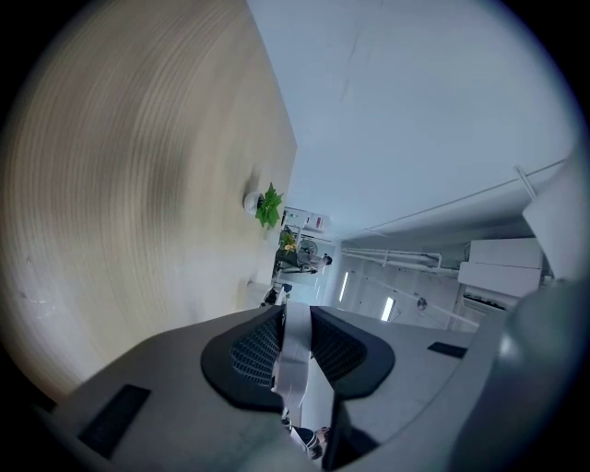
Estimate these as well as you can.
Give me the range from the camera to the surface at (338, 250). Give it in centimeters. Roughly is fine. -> About 557 cm
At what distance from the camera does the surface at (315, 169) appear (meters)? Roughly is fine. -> About 1.14 m
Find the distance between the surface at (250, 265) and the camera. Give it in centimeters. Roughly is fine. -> About 53 cm
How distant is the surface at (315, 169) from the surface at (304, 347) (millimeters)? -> About 1262 mm
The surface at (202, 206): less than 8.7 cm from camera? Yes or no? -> No
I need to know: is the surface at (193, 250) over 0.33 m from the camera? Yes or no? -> No
